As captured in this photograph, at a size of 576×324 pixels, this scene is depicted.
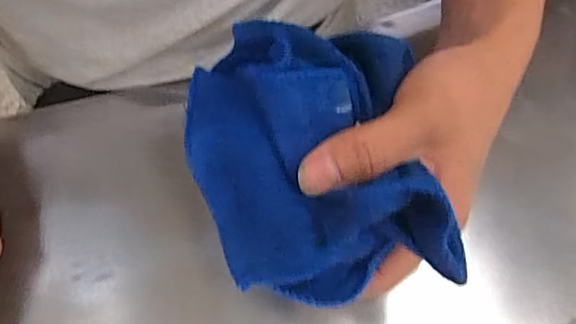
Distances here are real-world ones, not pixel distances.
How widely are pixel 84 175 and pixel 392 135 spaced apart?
21.0cm

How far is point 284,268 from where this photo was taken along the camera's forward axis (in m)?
0.23

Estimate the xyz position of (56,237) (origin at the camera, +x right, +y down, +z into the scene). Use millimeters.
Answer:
(-145, 47, 306)

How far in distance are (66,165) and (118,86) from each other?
0.231ft

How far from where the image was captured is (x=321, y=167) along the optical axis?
214 millimetres

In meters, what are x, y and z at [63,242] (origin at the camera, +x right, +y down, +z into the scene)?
(-0.140, 0.050, 0.307)

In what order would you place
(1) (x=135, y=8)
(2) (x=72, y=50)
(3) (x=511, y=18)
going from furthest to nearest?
(2) (x=72, y=50) → (1) (x=135, y=8) → (3) (x=511, y=18)

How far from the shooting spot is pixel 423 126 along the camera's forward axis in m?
0.21

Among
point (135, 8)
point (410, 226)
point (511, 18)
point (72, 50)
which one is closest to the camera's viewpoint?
point (410, 226)

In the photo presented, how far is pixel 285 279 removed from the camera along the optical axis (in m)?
0.23

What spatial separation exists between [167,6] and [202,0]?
23 mm

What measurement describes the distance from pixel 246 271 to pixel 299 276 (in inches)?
1.05

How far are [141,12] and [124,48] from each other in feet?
0.11

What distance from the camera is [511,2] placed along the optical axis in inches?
10.22

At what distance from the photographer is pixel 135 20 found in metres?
0.32

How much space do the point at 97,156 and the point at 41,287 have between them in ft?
0.29

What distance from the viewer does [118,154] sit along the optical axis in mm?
328

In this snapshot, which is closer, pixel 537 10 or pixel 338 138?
pixel 338 138

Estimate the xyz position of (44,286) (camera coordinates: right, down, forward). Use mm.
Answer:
(-147, 75, 296)

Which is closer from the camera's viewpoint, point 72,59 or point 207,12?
point 207,12

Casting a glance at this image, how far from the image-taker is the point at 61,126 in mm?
345

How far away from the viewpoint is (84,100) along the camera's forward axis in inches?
14.30

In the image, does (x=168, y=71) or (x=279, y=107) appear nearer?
(x=279, y=107)
